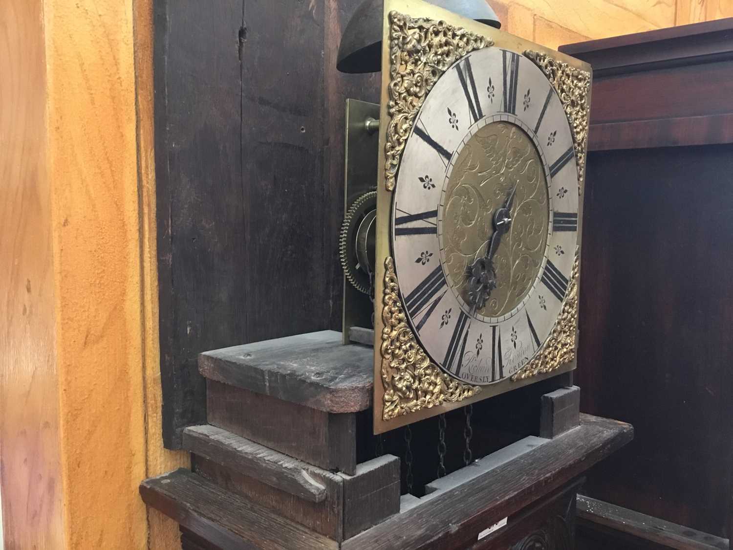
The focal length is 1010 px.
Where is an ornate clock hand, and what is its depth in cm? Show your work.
Pixel: (486, 263)
Endpoints: (473, 310), (515, 184)
Size in the image = sqrt((515 - 473)**2 + (310 - 184)**2) = 133 px
Physical size ~ 8.6 cm
Distance = focal length * physical size / size in the image = 1010 * 8.6 / 133 = 65.3 cm
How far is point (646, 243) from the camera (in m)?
0.886
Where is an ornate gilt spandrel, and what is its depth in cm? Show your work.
Pixel: (418, 73)
Endpoints: (385, 187), (438, 21)
Size in the image = sqrt((438 - 385)**2 + (187 - 21)**2) = 174 px
Physical size ~ 10.3 cm
Distance = focal length * physical size / size in the image = 1010 * 10.3 / 174 = 59.8 cm
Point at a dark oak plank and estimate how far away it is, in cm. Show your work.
Pixel: (298, 370)
Endpoints: (199, 360), (372, 378)
Size in the image = sqrt((372 - 199)**2 + (378 - 360)**2) = 174 px
Physical size ~ 11.0 cm
Distance = focal length * physical size / size in the image = 1010 * 11.0 / 174 = 63.9 cm
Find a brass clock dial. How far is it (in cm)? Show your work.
Pixel: (485, 215)
Endpoints: (476, 382), (497, 48)
Size in the image = sqrt((497 - 476)**2 + (382 - 48)**2) = 335 px
Physical size ~ 21.7 cm
Distance = focal length * physical size / size in the image = 1010 * 21.7 / 335 = 65.4 cm
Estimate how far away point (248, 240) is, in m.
0.701
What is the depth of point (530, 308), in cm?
70.2
